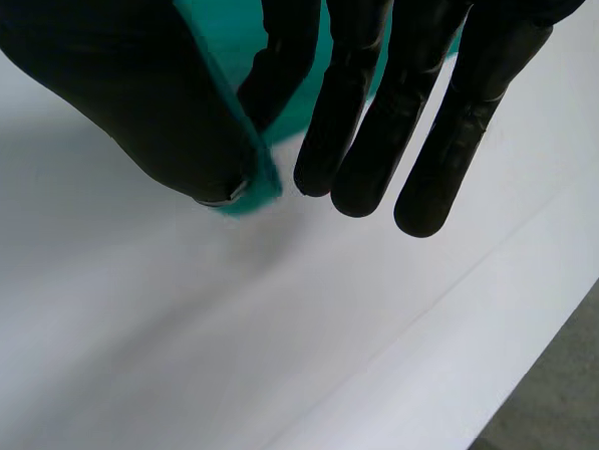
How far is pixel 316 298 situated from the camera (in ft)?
0.863

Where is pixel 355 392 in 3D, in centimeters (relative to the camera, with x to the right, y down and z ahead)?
(3.9, 11.6, 27.4)

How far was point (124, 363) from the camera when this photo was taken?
0.203 meters

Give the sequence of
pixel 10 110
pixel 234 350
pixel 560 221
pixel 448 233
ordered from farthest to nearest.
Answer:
pixel 560 221, pixel 448 233, pixel 234 350, pixel 10 110

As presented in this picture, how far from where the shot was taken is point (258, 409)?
0.780 feet

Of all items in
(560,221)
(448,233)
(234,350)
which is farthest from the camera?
(560,221)

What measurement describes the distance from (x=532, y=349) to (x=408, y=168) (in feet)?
0.759

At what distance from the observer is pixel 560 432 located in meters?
0.963

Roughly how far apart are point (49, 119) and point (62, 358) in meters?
0.116

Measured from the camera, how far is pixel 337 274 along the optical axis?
273mm

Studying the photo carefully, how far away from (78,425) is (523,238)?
0.393 meters

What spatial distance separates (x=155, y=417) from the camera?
20.9 cm

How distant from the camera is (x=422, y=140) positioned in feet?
1.054

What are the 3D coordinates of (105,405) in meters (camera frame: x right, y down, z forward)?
(-0.098, 0.091, 0.198)

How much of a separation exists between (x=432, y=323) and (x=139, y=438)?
223mm

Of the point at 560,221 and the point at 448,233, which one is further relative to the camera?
the point at 560,221

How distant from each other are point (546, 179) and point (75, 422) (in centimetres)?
46.1

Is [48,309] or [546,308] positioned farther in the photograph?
[546,308]

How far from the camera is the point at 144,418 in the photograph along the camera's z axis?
0.207m

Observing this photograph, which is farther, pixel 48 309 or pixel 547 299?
pixel 547 299

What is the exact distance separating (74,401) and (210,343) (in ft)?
0.231

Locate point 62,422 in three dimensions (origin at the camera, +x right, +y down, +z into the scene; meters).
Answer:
(-0.114, 0.095, 0.188)

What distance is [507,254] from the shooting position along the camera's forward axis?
37.2 cm
